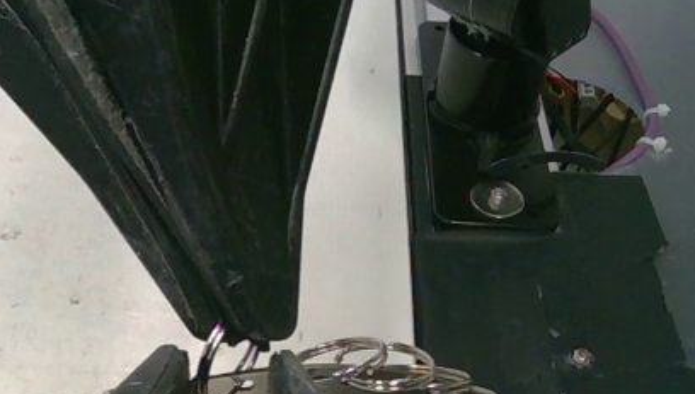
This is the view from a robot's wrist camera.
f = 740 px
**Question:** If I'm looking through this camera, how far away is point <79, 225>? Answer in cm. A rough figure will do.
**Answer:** around 41 cm

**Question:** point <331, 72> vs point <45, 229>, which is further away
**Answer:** point <45, 229>

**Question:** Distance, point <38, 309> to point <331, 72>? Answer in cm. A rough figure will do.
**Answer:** around 28 cm

